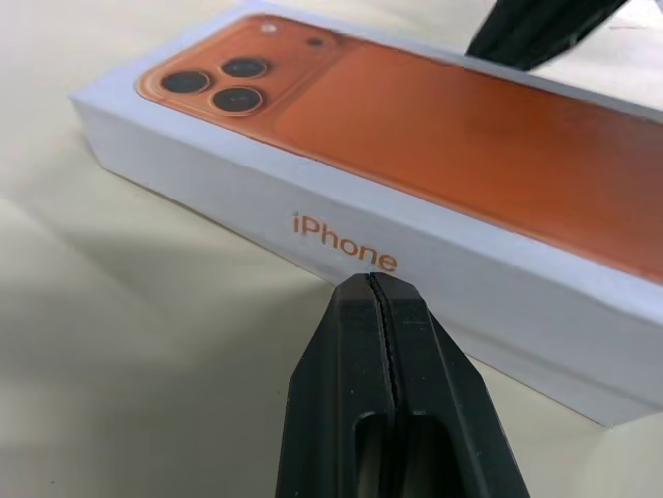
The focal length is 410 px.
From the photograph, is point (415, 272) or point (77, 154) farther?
point (77, 154)

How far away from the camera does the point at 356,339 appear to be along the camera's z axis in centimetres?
6.5

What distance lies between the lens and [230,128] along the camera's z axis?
0.10 metres

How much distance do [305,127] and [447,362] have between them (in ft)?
0.22

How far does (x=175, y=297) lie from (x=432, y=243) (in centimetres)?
6.8

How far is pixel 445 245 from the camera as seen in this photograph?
8.1 centimetres

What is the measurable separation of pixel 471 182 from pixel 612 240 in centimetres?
3.0

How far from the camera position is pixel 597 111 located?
0.12 m

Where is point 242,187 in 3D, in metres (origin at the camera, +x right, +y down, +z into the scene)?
(-0.022, -0.016, 0.100)

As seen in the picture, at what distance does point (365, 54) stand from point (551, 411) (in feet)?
0.39

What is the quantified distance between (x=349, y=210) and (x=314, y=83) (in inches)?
2.05

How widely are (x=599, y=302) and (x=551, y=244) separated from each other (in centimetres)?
1.4

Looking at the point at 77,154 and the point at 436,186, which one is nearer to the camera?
the point at 436,186

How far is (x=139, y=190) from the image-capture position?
12.8cm

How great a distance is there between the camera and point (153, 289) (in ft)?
0.35

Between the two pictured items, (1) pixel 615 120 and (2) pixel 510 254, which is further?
(1) pixel 615 120

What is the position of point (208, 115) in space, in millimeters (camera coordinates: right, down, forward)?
(-32, -35, 105)

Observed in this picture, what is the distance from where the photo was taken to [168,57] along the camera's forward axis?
124 mm

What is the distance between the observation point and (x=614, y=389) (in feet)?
0.28

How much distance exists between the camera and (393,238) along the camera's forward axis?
0.09m

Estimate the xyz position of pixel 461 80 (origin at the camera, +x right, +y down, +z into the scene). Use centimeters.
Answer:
(4.0, -5.3, 12.6)
